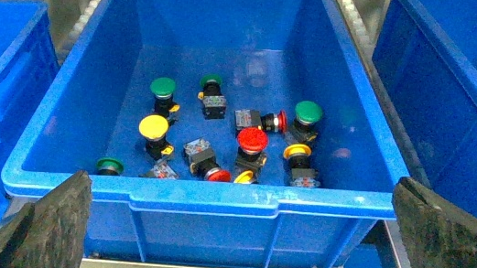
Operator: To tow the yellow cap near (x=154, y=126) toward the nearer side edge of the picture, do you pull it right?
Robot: no
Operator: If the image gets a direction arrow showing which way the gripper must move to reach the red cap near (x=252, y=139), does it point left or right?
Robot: right
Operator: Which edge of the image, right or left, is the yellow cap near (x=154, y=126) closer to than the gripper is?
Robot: left
